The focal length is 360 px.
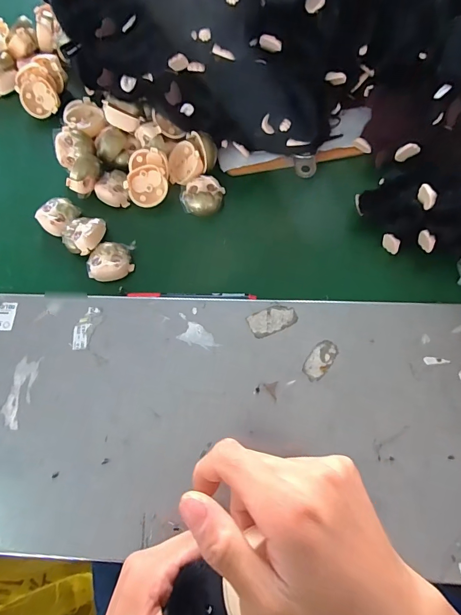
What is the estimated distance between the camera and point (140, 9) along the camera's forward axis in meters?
0.348

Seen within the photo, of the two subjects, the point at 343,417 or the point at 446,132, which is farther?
the point at 446,132

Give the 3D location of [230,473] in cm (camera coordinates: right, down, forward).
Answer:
(0.0, 8.7, 19.0)

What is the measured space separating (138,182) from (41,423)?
28.8 centimetres

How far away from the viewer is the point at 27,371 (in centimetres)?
36.2

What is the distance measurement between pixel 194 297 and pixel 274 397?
0.437 feet

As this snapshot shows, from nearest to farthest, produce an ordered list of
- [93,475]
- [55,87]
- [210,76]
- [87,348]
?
[93,475] < [87,348] < [210,76] < [55,87]

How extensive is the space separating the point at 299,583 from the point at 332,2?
516 millimetres

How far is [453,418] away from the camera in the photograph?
0.330 metres

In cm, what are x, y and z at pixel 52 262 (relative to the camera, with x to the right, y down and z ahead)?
(-21.5, -5.4, 43.4)

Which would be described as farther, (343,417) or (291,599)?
(343,417)

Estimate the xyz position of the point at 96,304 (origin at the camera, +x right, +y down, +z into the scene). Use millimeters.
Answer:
(-142, -3, 383)

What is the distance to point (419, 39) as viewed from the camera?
0.402 meters

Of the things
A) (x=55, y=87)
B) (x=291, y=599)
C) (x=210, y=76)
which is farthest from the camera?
(x=55, y=87)

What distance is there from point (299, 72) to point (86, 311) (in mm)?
356

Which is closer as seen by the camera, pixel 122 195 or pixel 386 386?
pixel 386 386

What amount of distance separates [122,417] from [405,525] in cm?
26.5

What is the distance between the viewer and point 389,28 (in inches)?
16.19

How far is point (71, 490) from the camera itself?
0.324m

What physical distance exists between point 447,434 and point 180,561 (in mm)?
253

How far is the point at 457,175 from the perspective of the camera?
0.379 meters

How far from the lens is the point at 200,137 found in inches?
16.76

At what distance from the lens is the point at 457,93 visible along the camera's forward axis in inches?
15.17
